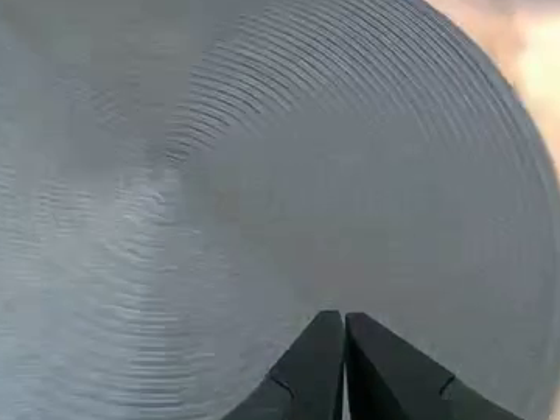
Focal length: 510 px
Depth-wise, along the approach, the weave @ (181, 198) lies in front of the fingers by 5.4 in.
To reach the weave @ (181, 198), the hand has to go left.
